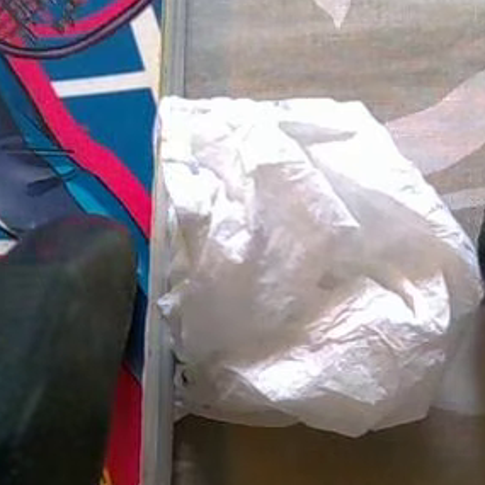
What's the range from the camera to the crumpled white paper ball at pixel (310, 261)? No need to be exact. About 9 centimeters
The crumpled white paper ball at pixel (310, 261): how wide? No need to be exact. About 5 centimeters
